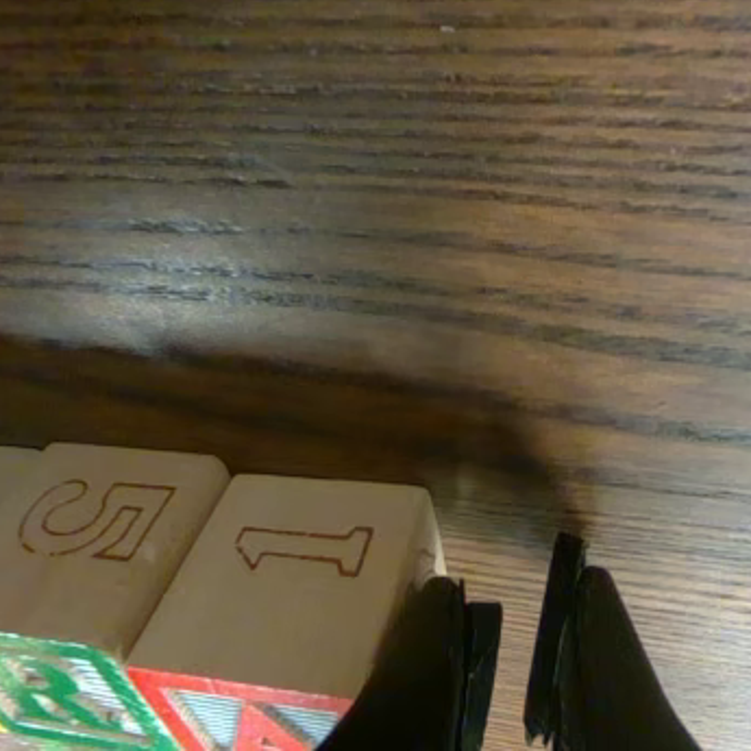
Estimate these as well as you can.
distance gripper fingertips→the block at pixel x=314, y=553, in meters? about 0.022 meters
